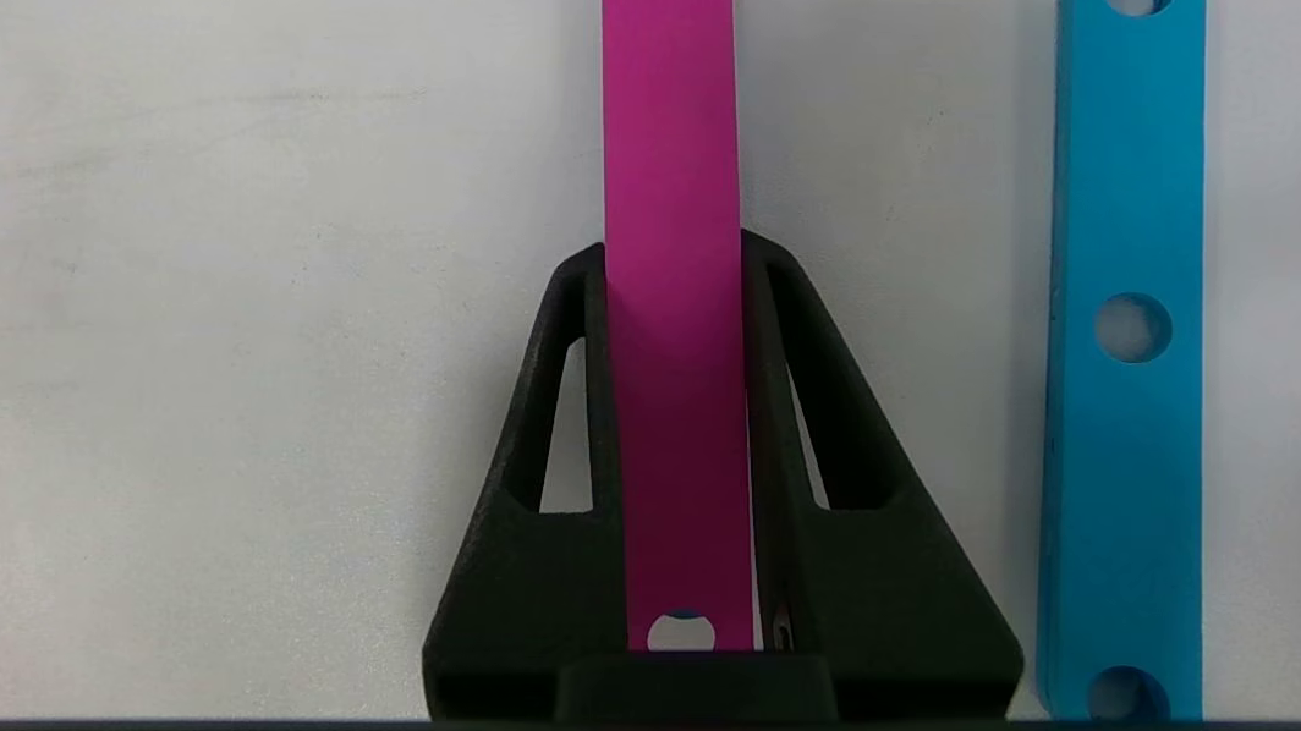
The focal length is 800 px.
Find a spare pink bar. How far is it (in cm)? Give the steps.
Position in the image: (671, 158)
Opposite edges: (604, 255), (741, 247)
Apparent size = √((741 − 604)² + (255 − 247)²) = 137 px
Real size ≈ 2.0 cm
Depth = focal length × real size ÷ apparent size = 800 × 2.0 ÷ 137 = 11.7 cm
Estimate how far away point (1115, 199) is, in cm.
11.1
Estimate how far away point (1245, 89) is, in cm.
11.9
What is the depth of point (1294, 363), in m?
0.114
